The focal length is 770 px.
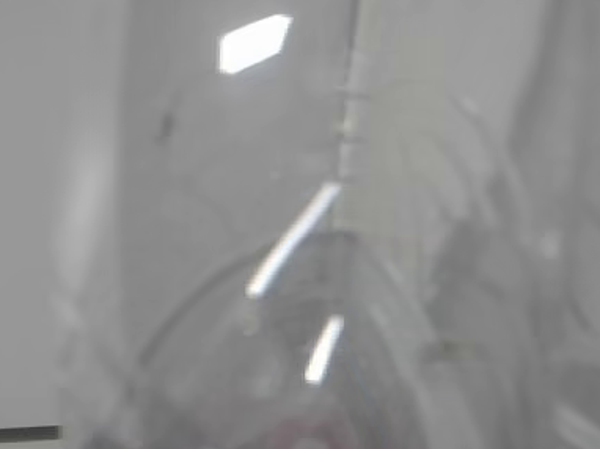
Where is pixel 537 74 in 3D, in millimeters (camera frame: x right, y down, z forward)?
(89, -56, 282)

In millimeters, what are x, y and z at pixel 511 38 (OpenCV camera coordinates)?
(79, -70, 282)

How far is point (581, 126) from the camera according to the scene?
0.282 m

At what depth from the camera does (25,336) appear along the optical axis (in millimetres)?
378

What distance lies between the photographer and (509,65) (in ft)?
0.926

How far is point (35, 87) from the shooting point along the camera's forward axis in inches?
14.91

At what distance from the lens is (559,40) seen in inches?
11.11

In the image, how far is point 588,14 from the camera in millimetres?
282

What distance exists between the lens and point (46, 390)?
377mm

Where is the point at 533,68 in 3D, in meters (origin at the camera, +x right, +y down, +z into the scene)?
(0.087, -0.058, 0.282)

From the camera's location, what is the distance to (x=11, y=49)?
0.379m

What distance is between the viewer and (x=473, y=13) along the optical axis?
0.930 ft
